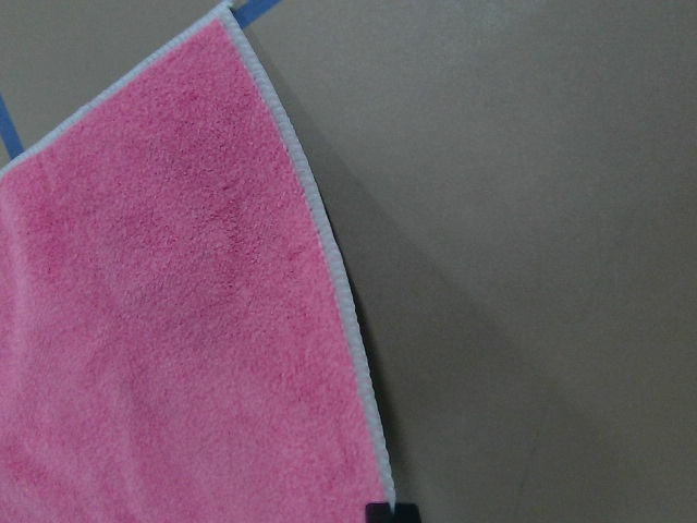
Estimate how far from the lens the spot at pixel (x=132, y=460) is.
Answer: about 0.240 m
camera to the spot at pixel (x=588, y=432) distance pls
Answer: about 0.190 m
distance camera the spot at pixel (x=480, y=423)
Answer: about 0.200 m
Check whether the distance from the camera to the spot at pixel (x=687, y=386) is below 0.4 m. Return a boolean.
Answer: true
Does the spot at pixel (x=352, y=461) lie beyond 0.15 m of the camera? Return a boolean.
Answer: true
What's the z-distance of the spot at pixel (x=488, y=270) from the camera?
Answer: about 0.202 m
